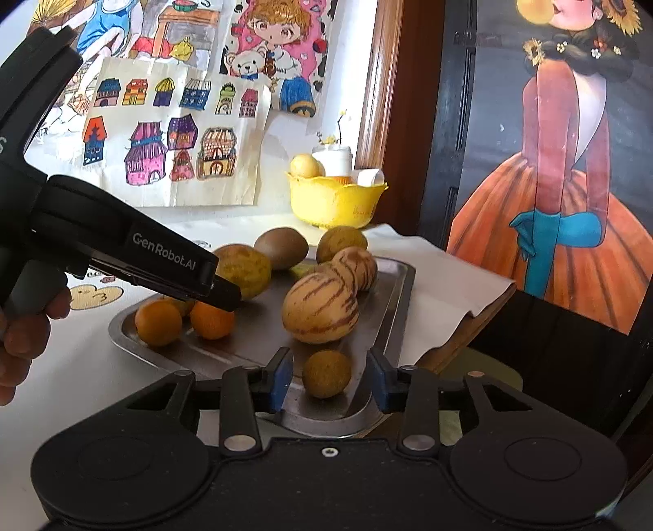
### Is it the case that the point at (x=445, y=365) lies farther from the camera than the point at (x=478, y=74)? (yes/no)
no

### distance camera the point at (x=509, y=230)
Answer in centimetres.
67.6 cm

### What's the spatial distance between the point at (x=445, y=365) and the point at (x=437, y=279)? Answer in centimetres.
19.0 cm

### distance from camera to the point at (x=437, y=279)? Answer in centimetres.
40.9 cm

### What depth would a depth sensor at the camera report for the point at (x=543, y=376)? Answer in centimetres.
67.2 cm

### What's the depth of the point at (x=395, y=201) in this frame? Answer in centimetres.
73.4 cm

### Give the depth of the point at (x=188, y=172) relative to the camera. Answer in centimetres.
48.4 cm

